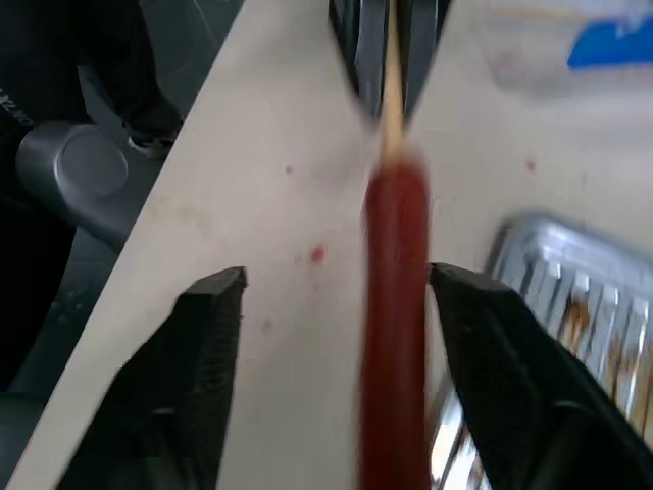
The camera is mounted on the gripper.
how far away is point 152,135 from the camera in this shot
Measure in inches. Roughly 39.7 in from the viewpoint.
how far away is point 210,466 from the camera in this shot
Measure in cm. It's 7.1 cm away.
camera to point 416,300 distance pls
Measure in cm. That's 9.6 cm.
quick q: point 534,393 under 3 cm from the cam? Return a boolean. False
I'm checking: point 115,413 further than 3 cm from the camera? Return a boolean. True
